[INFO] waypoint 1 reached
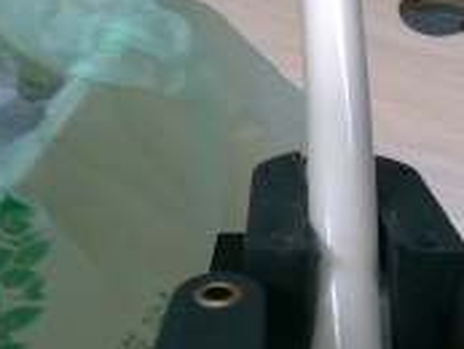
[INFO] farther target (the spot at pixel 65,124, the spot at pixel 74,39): The spot at pixel 74,39
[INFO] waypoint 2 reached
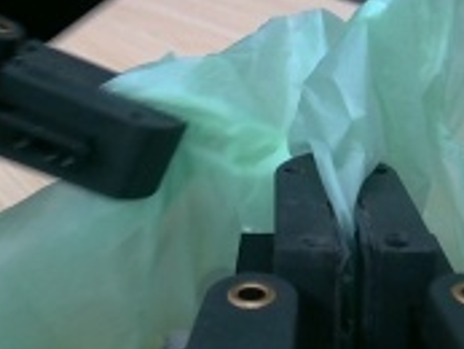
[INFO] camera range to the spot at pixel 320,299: 8 cm
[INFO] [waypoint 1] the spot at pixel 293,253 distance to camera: 7 cm
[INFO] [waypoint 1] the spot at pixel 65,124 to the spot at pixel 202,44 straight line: 5 cm
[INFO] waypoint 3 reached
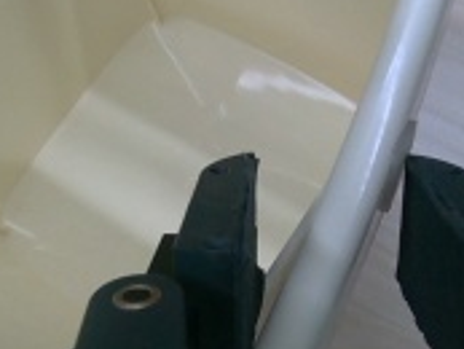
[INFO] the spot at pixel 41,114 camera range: 28 cm
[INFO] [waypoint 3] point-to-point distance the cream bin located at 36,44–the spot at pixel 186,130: 7 cm
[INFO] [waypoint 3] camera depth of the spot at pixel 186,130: 28 cm
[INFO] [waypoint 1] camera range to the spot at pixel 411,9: 36 cm
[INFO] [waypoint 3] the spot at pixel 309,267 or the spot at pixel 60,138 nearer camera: The spot at pixel 309,267
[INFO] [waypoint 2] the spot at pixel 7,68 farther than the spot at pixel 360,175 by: 4 cm
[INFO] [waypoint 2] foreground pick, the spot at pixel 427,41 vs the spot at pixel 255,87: The spot at pixel 427,41
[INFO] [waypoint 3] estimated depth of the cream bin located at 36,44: 26 cm
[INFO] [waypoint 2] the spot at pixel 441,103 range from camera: 13 cm
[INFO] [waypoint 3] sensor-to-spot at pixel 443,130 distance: 26 cm
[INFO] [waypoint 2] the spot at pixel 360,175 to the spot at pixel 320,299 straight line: 3 cm
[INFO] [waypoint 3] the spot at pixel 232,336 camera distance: 8 cm
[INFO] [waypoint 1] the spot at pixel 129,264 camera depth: 19 cm
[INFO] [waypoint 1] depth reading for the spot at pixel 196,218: 21 cm
